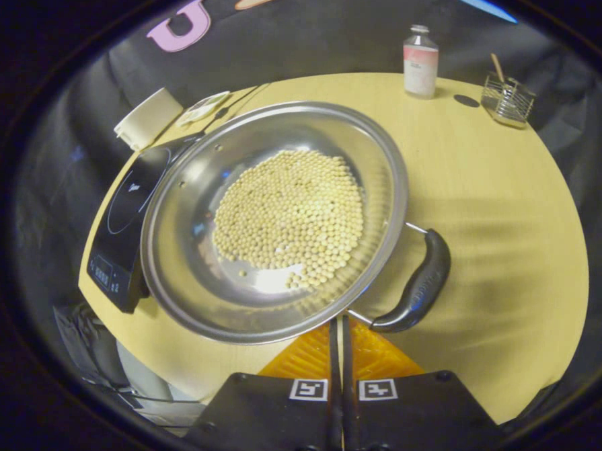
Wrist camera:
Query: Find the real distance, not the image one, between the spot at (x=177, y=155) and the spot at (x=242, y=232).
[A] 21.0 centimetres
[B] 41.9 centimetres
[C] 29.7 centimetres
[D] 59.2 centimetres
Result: [A] 21.0 centimetres
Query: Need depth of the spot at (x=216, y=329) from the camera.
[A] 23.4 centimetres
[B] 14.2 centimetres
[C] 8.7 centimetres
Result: [B] 14.2 centimetres
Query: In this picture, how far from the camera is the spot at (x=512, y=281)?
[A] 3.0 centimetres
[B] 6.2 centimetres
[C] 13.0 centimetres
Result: [C] 13.0 centimetres
